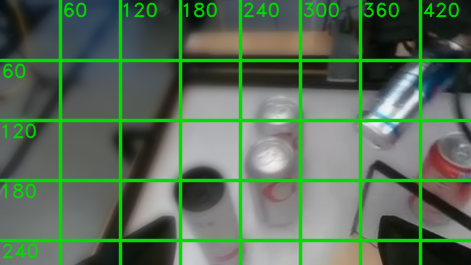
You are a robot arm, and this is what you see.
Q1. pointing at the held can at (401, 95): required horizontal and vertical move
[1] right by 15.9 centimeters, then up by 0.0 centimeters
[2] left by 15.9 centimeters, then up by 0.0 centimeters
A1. 1

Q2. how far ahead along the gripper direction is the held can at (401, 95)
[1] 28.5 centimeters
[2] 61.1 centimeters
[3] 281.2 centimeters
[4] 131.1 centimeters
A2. 1

